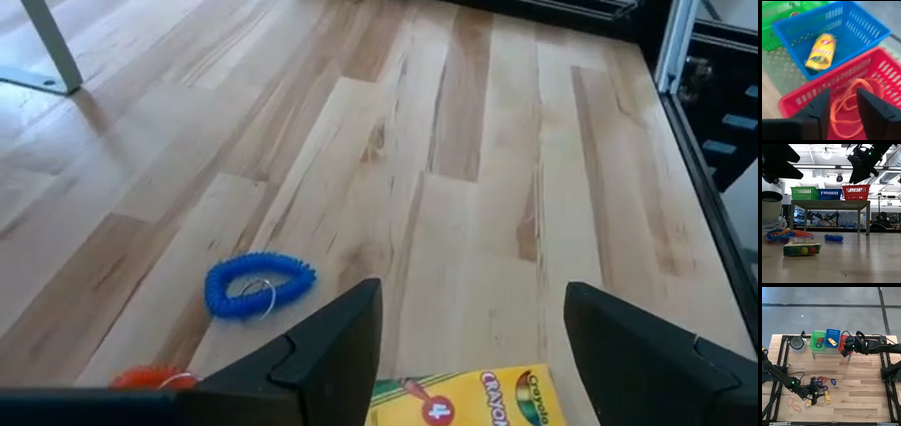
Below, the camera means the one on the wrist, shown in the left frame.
Image up/down needed from the gripper axis for the flat yellow crayon box at 468,408: Down
end effector approach distance the flat yellow crayon box at 468,408: 2.7 in
